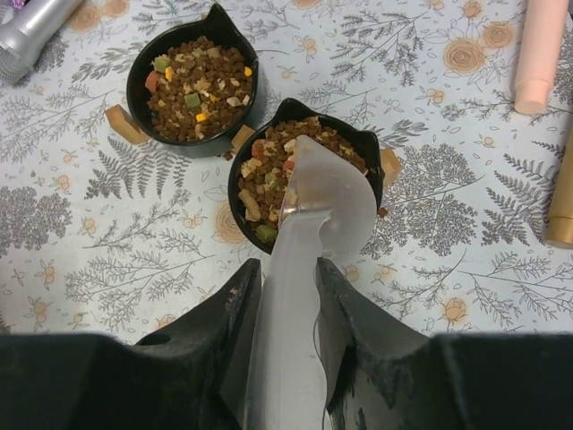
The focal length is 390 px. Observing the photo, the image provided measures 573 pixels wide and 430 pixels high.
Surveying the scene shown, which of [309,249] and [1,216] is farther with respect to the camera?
[1,216]

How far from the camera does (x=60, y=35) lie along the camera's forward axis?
0.455 meters

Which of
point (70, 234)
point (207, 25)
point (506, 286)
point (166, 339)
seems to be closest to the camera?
point (166, 339)

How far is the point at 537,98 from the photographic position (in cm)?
34.2

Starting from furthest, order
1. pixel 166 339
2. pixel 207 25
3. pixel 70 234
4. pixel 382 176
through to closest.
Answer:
pixel 70 234 > pixel 207 25 > pixel 382 176 > pixel 166 339

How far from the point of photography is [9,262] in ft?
1.302

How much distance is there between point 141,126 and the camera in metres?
0.355

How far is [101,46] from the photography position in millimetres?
445

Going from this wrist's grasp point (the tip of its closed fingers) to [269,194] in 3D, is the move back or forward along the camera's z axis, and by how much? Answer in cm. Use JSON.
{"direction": "forward", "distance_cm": 17.5}

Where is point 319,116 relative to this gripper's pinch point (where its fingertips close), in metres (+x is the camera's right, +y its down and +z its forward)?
(0.027, -0.103, 0.179)

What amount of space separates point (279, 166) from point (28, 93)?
1.075ft

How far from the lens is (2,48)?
40.6cm

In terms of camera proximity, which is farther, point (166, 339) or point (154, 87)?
point (154, 87)

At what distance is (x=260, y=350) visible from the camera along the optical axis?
124mm

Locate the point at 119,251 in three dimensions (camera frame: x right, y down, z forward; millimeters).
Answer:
(-166, 36, 384)

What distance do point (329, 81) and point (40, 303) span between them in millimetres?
366

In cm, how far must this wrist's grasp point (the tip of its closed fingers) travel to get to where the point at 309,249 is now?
1.5

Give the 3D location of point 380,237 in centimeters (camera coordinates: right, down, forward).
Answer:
(8.6, 2.1, 35.6)

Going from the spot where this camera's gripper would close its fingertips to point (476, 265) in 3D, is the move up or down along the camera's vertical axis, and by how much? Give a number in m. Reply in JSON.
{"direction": "down", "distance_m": 0.025}

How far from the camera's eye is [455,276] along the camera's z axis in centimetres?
34.0

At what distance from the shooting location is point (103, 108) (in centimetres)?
42.5

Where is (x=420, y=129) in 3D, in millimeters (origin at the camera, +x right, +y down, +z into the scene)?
(130, -83, 375)

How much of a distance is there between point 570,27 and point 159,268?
18.56 inches

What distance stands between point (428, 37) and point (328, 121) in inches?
6.46

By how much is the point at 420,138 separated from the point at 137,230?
11.51 inches

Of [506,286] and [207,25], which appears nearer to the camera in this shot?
[506,286]

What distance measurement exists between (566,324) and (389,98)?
0.842ft
